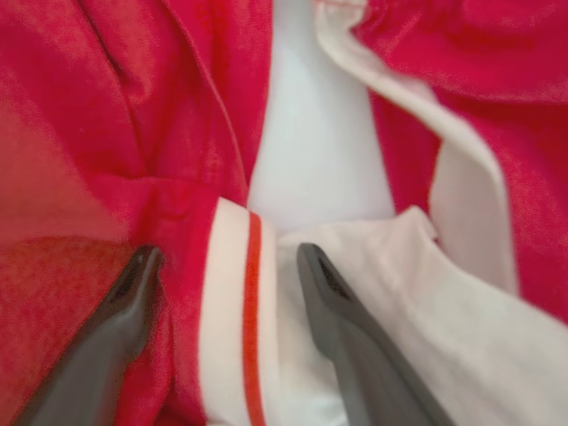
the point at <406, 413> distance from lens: 6 cm
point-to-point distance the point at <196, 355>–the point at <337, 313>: 4 cm
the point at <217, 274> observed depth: 9 cm
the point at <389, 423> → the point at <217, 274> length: 5 cm
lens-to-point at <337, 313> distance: 8 cm
